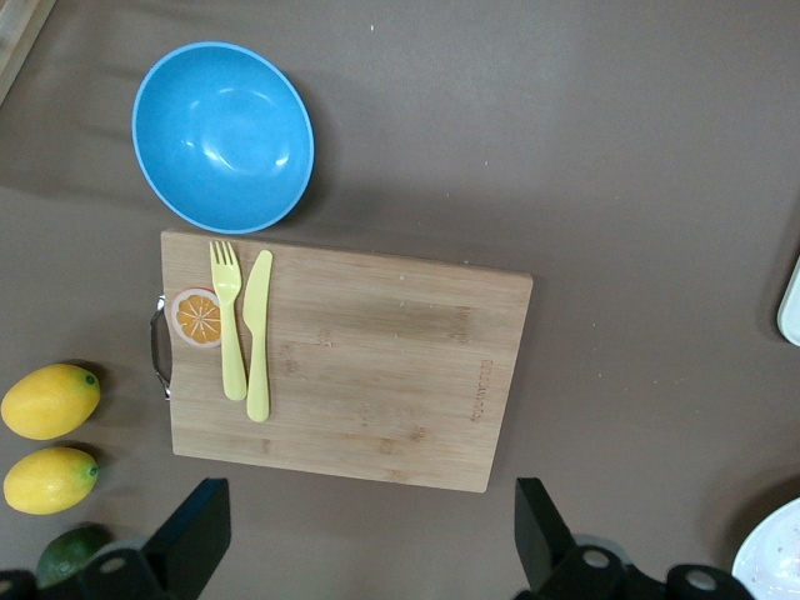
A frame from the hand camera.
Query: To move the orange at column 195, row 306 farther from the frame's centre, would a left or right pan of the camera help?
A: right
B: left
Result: A
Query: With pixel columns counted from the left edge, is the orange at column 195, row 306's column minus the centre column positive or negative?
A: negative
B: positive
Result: A
